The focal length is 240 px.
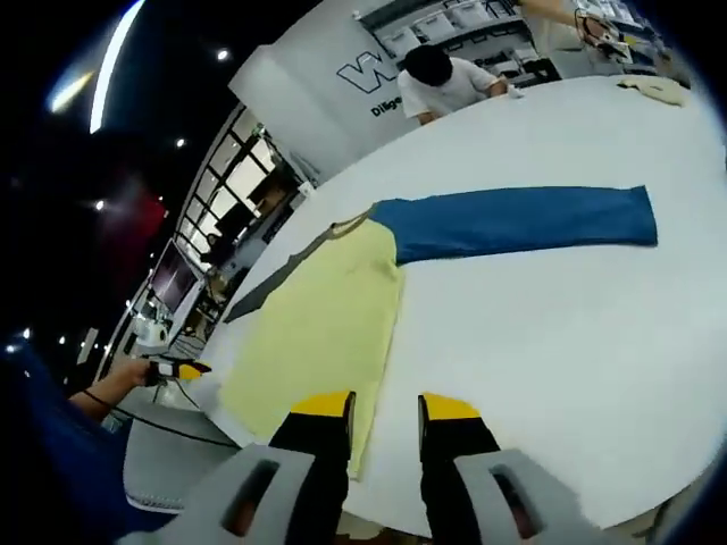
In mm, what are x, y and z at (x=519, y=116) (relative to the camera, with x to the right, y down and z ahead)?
(206, -237, 235)

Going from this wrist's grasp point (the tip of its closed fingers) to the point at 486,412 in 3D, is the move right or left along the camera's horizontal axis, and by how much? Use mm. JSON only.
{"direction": "right", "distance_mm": 58}

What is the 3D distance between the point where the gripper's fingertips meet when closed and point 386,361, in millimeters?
86

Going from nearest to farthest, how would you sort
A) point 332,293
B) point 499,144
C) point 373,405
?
point 373,405
point 499,144
point 332,293

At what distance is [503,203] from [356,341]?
211mm

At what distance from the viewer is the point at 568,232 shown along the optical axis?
0.134 meters

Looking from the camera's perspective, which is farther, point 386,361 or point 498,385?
point 386,361

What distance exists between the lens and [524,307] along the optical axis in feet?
0.459

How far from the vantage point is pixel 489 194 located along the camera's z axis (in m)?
0.218

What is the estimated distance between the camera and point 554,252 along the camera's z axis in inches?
5.41

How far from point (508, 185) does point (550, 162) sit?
0.181 ft

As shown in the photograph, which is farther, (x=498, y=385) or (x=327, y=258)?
(x=327, y=258)

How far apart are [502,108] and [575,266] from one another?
0.325 m

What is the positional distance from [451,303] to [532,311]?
70 mm

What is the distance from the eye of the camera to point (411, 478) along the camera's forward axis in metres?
0.127

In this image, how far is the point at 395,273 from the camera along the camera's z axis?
266 mm

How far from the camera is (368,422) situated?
18.6 centimetres

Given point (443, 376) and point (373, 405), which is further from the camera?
point (373, 405)

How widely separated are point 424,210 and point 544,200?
15.4 cm

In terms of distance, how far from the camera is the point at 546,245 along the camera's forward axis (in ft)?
0.477

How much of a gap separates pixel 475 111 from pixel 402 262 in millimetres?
342

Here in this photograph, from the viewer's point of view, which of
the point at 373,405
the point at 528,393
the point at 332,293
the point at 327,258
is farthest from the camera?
the point at 327,258

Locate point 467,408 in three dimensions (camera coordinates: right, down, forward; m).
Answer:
(0.038, 0.053, 0.084)

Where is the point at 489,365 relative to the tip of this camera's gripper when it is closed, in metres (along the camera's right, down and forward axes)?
(0.064, 0.000, 0.012)

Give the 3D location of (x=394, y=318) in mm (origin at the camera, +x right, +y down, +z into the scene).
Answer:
(19, 36, 234)

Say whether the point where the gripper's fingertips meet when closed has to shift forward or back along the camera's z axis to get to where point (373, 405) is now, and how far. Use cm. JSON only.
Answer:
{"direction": "forward", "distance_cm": 6.6}

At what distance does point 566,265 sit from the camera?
126 mm
